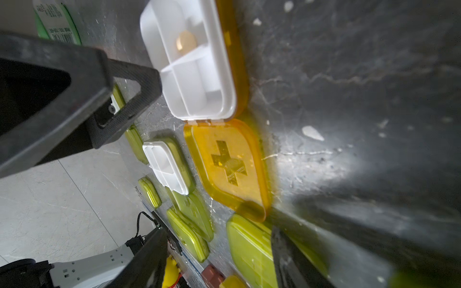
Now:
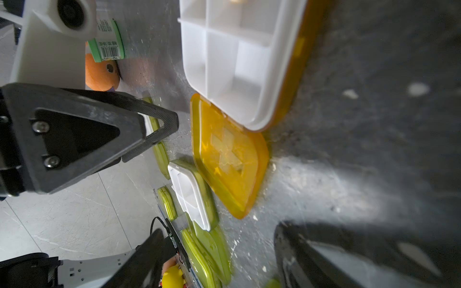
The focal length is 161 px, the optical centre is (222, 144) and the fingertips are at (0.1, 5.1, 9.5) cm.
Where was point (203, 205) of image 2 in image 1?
[178, 170]
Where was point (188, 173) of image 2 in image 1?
[161, 143]
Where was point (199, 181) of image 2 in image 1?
[172, 148]
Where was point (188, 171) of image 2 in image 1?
[161, 142]
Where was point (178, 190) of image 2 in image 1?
[155, 166]
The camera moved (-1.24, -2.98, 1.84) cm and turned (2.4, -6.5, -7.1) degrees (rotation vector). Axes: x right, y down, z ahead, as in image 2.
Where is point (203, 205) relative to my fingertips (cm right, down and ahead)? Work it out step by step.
In image 1: (178, 170)
Lens distortion: small
With the camera's turn undone = (178, 170) rotated by (-2.4, 6.5, 7.1) degrees = (194, 172)
Parallax in y = 172 - 205 = -33 px
Pixels from centre = 172 - 144 = 28 px
Depth = (focal length × move down - pixels from centre × move ahead) / parallax = (161 × (-2.98) - 28 × 1.84) / (-33) = (-479.78 - 51.52) / (-33) = -531.3 / (-33) = 16.1 cm
Right of the camera ≈ -1.9 cm
Down from the camera ≈ 5.7 cm
Offset = (right, down, depth) - fingertips = (-1.9, 5.7, 16.1) - (0.1, 5.1, 9.5) = (-2.0, 0.6, 6.6) cm
Is that point where the fingertips would close? no
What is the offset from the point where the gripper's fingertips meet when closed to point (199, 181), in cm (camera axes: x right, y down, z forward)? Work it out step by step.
In image 1: (172, 148)
Lens distortion: small
With the camera's turn undone = (172, 148) rotated by (-2.4, 6.5, 7.1) degrees = (191, 150)
Parallax in y = 150 - 181 = -31 px
Pixels from centre = 150 - 144 = 6 px
Depth = (focal length × move down - pixels from centre × move ahead) / parallax = (161 × (-2.98) - 6 × 1.84) / (-31) = (-479.78 - 11.04) / (-31) = -490.82 / (-31) = 15.8 cm
Right of the camera ≈ -2.3 cm
Down from the camera ≈ 3.4 cm
Offset = (right, down, depth) - fingertips = (-2.3, 3.4, 15.8) - (0.1, 5.1, 9.5) = (-2.4, -1.7, 6.3) cm
Is that point where the fingertips would close? no
